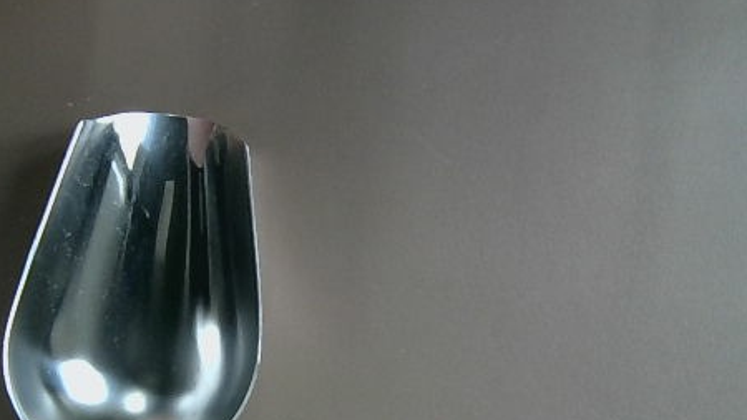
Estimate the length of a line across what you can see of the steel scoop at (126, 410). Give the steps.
Real size ≈ 8.7 cm
Opposite edges: (14, 410), (241, 410)
Size in the image = 241 - 14 = 227 px
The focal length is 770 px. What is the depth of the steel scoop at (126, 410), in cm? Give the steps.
Depth = focal length · real size / size in the image = 770 · 8.7 / 227 = 29.5 cm
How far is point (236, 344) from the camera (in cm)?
30.6
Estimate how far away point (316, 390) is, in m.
0.339
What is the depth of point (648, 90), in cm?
33.3
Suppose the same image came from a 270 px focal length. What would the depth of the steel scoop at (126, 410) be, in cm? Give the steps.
Depth = focal length · real size / size in the image = 270 · 8.7 / 227 = 10.3 cm
